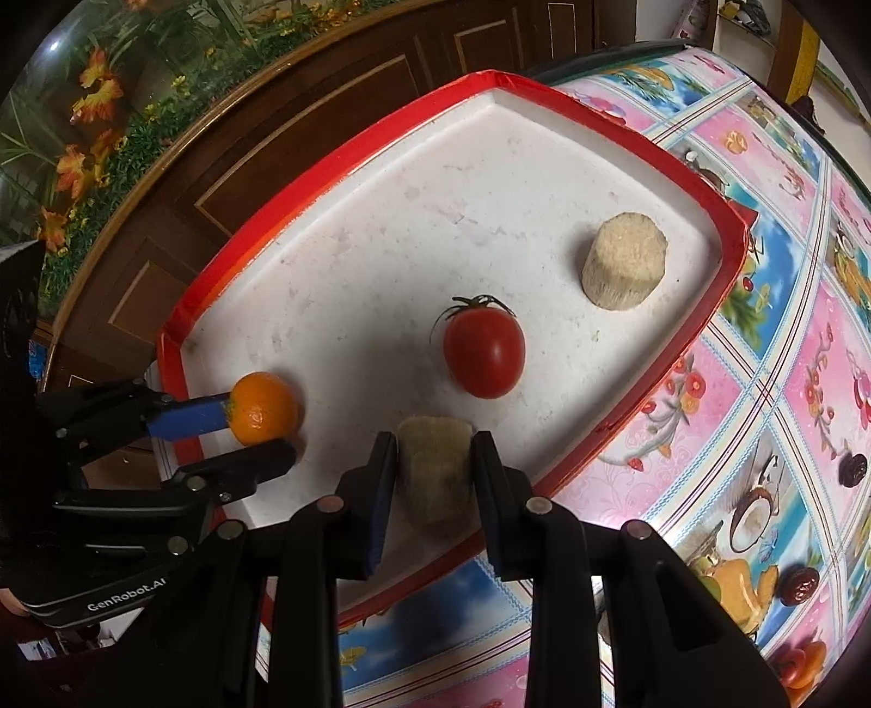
The width across the red tomato works out to 0.030 m.
The camera sees the red tomato at a depth of 0.114 m.
Comparing how far the dark wooden panelled cabinet and the beige sugarcane chunk are from the camera, the nearer is the beige sugarcane chunk.
Measured from the camera, the orange mandarin is 0.124 m away.
